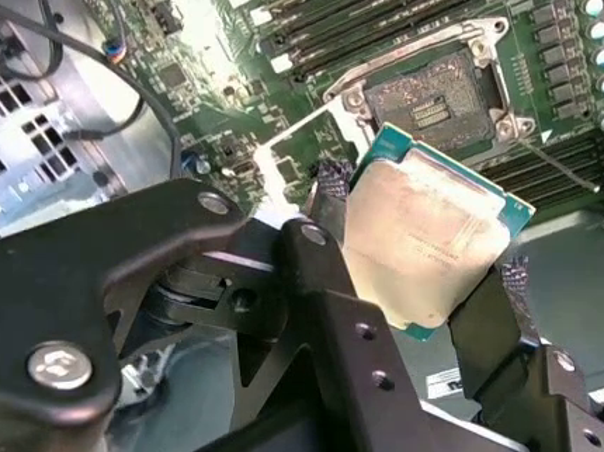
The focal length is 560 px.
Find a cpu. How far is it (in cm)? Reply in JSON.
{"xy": [429, 230], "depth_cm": 14.2}
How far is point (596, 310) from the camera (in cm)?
27.2
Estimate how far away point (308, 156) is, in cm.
32.4
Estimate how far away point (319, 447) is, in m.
0.071
